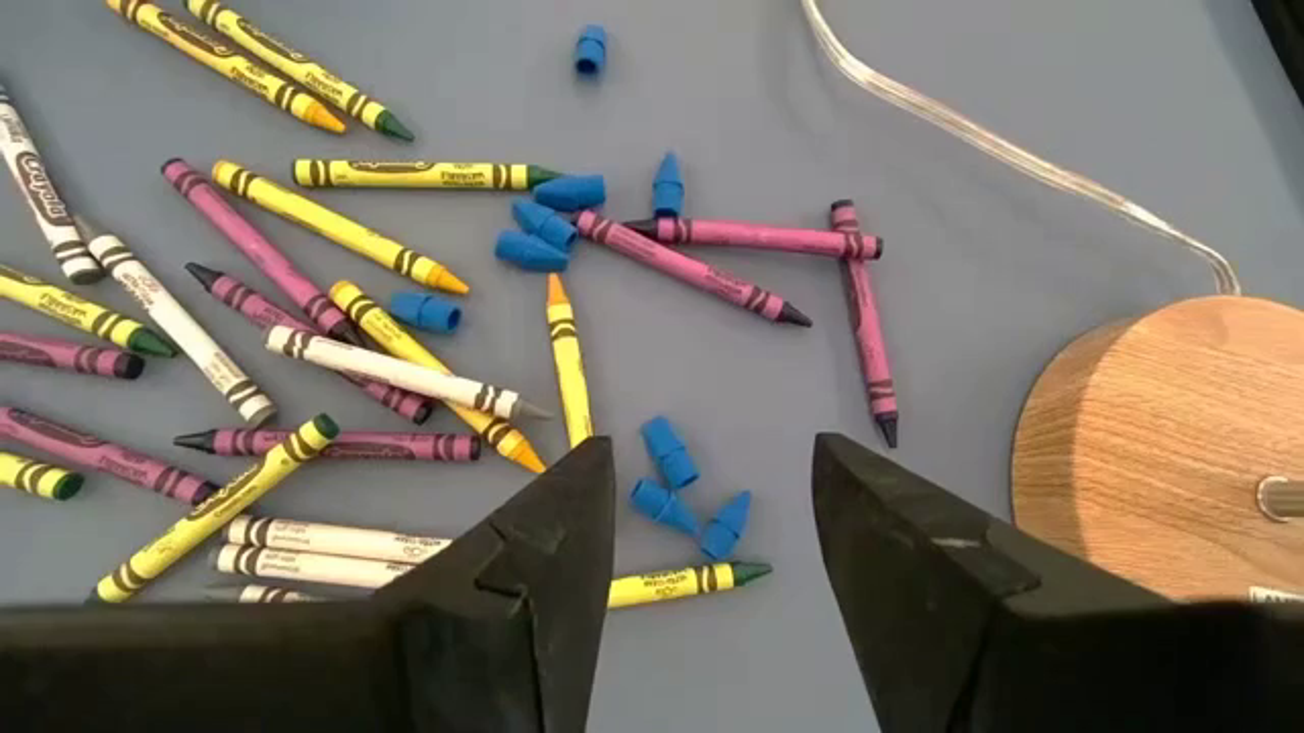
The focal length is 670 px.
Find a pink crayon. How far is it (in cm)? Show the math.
Location: (848, 245)
Edges: (630, 227), (880, 247)
Size in the image = sqrt((880 - 630)^2 + (247 - 227)^2) = 251 px
Actual size: about 9.0 cm
Distance = focal length * actual size / size in the image = 670 * 9.0 / 251 = 24.0 cm
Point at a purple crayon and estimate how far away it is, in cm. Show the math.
Location: (600, 231)
Edges: (577, 219), (809, 323)
Size in the image = sqrt((809 - 577)^2 + (323 - 219)^2) = 254 px
Actual size: about 9.0 cm
Distance = focal length * actual size / size in the image = 670 * 9.0 / 254 = 23.7 cm
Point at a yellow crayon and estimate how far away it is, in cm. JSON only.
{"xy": [214, 53], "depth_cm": 22.6}
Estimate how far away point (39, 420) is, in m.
0.20
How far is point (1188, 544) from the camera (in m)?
0.21
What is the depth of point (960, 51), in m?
0.27
